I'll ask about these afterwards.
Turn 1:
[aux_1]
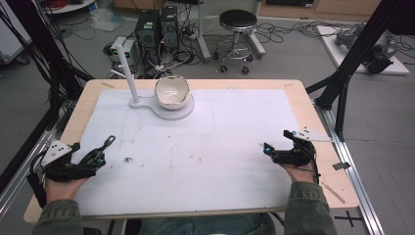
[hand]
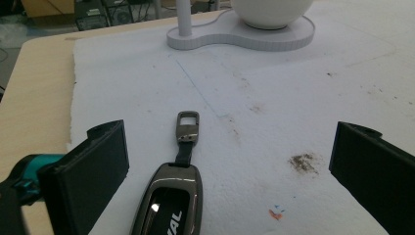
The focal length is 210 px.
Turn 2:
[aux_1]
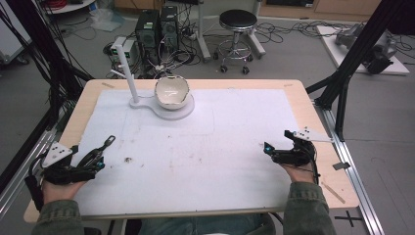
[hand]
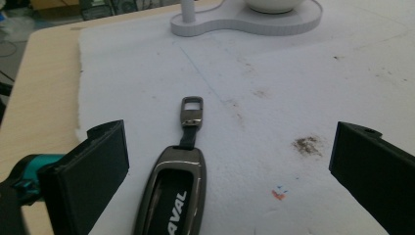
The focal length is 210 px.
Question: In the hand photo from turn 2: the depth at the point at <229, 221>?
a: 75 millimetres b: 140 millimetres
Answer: b

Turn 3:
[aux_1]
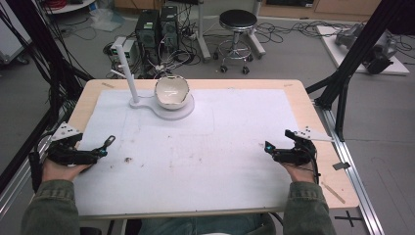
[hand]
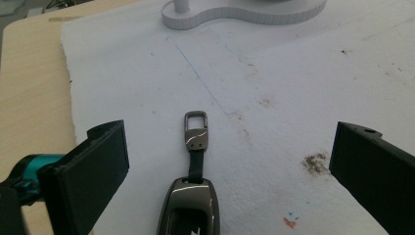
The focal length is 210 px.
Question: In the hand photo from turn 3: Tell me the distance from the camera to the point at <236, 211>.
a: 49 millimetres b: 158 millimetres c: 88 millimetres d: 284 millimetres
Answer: b

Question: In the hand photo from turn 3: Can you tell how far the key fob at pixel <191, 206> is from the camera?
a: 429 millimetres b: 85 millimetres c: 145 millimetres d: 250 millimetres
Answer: c

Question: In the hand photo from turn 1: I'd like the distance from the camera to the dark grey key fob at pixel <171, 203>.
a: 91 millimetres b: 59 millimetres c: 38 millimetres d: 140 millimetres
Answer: d

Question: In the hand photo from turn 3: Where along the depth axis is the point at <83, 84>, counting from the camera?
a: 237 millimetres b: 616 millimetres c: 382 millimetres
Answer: a

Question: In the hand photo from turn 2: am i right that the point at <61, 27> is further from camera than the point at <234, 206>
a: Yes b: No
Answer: a

